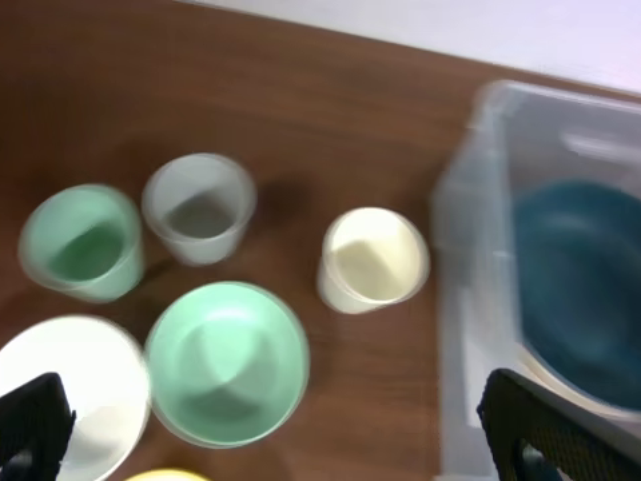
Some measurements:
From the camera's view, which of the two is not the rightmost: the green cup at <82, 247> or the grey cup at <200, 189>?
Options: the grey cup | the green cup
the green cup

If a cursor that belongs on the grey cup at <200, 189> sat on the green cup at <82, 247> instead, which way would it be off, right or left?
Options: left | right
left

